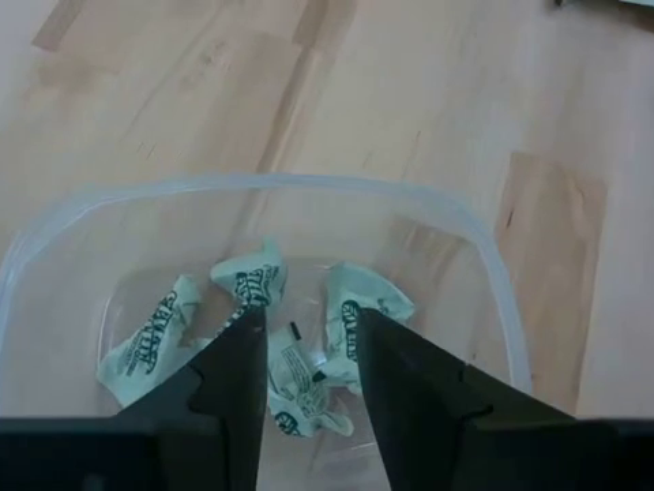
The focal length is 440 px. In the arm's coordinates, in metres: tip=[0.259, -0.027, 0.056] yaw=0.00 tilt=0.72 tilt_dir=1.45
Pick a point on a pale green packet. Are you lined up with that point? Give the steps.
Pale green packet: at (359, 288)
Going straight down, the gripper lands at: (289, 352)
Error right in the picture: about 0.026 m
Error up in the picture: about 0.023 m
Picture right, in the arm's axes = (cos(yaw), sin(yaw)) = (cos(0.00), sin(0.00)) = (1.000, 0.000)
Picture up, in the arm's axes = (-sin(yaw), cos(yaw)) = (0.000, 1.000)
Move = error right * picture right + error up * picture up = 0.026 * (1.000, 0.000) + 0.023 * (0.000, 1.000) = (0.026, 0.023) m
Goal = tip + move = (0.259, -0.027) + (0.026, 0.023) = (0.285, -0.004) m
Distance to move = sqrt(0.026^2 + 0.023^2) = 0.035 m
Lined up (within 0.02 m)? 0.035 >= 0.02, so no
